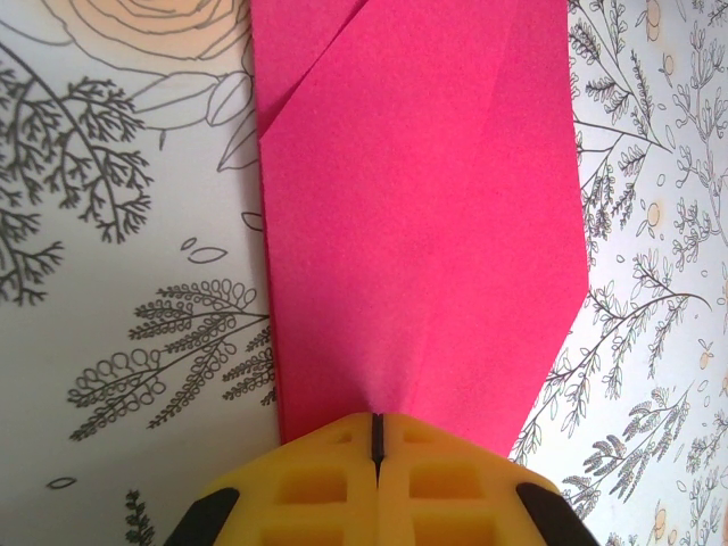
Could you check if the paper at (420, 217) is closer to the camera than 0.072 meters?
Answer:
no
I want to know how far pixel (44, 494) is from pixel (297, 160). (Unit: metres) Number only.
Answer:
0.065
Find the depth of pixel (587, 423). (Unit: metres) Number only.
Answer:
0.149
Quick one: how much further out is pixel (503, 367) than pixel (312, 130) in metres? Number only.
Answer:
0.037
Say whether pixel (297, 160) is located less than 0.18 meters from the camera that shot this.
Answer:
yes
